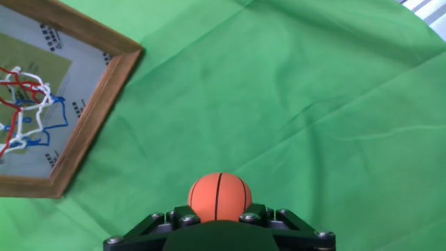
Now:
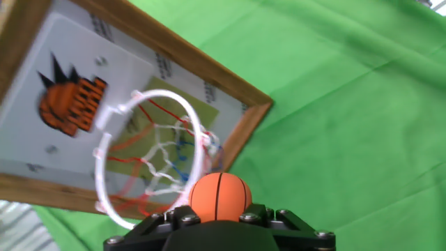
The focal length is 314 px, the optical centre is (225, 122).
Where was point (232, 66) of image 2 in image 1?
[95, 10]
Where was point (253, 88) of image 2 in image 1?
[110, 31]
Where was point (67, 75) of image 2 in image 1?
out of view
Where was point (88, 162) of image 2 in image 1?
out of view
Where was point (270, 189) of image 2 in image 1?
[148, 148]
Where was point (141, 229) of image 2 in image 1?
on the gripper
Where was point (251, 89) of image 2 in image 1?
[108, 33]
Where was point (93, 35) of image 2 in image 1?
out of view
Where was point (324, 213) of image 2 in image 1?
[204, 167]
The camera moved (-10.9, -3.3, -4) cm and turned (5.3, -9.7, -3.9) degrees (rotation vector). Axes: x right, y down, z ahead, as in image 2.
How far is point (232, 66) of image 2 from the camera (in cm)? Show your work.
Same point in image 1: (95, 10)
Lens distortion: small
Without the rotation = (95, 10) rotated by (-5.3, 9.7, 3.9) degrees = (163, 40)
Shift in x = 163 - 232 = -69 px
Pixels from centre = 163 - 225 = -62 px
Depth = (focal length * move right - pixels from centre * move ahead) / shift = (314 * (-10.9) - (-62) * (-4)) / (-69) = (-3422.6 - 248) / (-69) = -3670.6 / (-69) = 53.2 cm
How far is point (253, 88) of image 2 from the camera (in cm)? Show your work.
Same point in image 1: (110, 31)
Lens distortion: small
Without the rotation = (110, 31) rotated by (-5.3, 9.7, 3.9) degrees = (174, 60)
Shift in x = 174 - 253 = -79 px
Pixels from centre = 174 - 225 = -51 px
Depth = (focal length * move right - pixels from centre * move ahead) / shift = (314 * (-10.9) - (-51) * (-4)) / (-79) = (-3422.6 - 204) / (-79) = -3626.6 / (-79) = 45.9 cm
